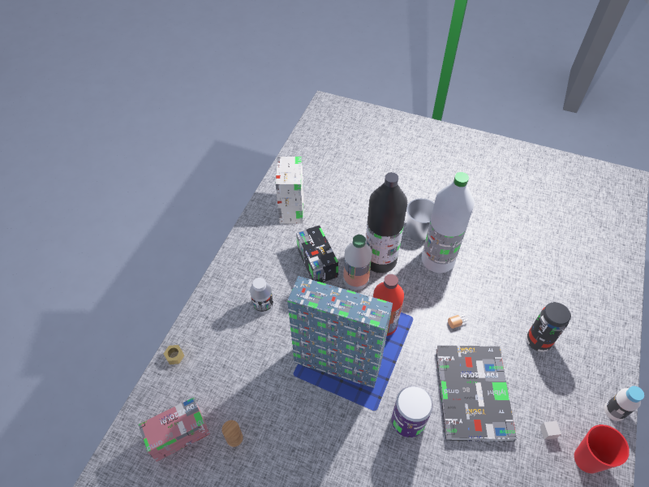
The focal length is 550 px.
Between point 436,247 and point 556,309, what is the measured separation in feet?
0.992

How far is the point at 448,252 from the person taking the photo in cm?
134.0

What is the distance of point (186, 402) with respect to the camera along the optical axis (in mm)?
1139

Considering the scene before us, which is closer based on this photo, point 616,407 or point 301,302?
point 301,302

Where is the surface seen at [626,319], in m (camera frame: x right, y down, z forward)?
(0.734, 0.184, 1.333)

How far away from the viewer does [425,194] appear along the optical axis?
157.4 centimetres

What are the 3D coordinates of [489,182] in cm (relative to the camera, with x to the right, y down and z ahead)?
(48.2, -17.9, 160.1)

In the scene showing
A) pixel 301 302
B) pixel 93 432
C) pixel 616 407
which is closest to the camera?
pixel 301 302

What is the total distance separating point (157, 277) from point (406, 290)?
1.426 m

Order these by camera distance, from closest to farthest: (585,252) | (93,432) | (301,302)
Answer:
(301,302) < (585,252) < (93,432)

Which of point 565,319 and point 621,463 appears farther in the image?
point 565,319

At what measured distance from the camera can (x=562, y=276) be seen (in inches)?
55.38

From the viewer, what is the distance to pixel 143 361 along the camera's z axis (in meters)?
2.206

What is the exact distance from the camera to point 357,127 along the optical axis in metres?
1.741

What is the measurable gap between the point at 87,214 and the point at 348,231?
168.9 centimetres

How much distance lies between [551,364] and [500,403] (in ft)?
0.571

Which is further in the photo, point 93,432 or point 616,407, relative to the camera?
point 93,432

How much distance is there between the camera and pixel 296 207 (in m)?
1.456

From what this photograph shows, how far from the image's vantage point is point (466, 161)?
1651mm

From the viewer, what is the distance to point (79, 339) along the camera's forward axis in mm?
2265

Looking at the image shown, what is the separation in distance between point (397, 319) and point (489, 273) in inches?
12.45

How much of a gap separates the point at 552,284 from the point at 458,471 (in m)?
0.545

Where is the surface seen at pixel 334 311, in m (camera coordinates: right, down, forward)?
(0.019, 0.126, 1.024)
